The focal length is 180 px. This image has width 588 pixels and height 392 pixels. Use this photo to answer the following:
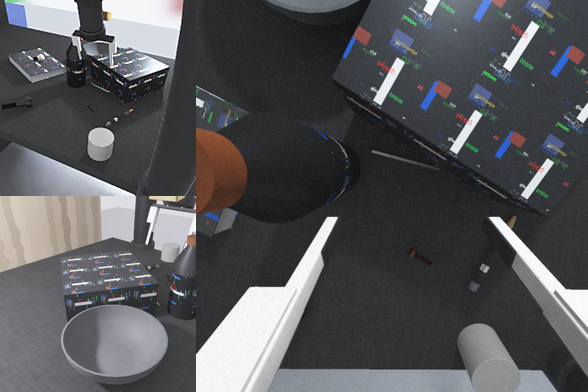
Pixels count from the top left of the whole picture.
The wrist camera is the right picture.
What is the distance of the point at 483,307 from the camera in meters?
0.249

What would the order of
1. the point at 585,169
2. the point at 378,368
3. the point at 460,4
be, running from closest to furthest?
the point at 460,4
the point at 585,169
the point at 378,368

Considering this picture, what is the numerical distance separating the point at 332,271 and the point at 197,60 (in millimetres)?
284

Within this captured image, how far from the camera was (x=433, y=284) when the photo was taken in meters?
0.243

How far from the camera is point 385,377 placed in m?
1.313

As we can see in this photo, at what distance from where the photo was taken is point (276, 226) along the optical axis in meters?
0.231

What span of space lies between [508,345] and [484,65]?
341 mm

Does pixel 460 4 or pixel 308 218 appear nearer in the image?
pixel 460 4

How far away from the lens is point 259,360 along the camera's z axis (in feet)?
0.157

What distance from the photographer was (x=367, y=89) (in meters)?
0.128

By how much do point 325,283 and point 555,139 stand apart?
28.1 centimetres

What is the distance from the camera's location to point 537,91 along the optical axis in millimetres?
129

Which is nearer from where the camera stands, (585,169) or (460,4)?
(460,4)

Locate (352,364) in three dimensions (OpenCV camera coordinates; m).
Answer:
(-0.056, 0.241, 0.263)

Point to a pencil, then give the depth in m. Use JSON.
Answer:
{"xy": [488, 262], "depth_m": 0.229}

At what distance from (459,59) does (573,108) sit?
0.288 ft

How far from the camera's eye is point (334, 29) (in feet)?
0.648

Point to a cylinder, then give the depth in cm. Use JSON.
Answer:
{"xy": [487, 360], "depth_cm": 20.7}

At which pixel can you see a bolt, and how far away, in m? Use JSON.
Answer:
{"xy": [418, 256], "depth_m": 0.229}

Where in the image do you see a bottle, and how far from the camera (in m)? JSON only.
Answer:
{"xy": [270, 168], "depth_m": 0.080}

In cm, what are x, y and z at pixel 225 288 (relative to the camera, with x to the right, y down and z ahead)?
(-22.2, 12.3, 24.5)
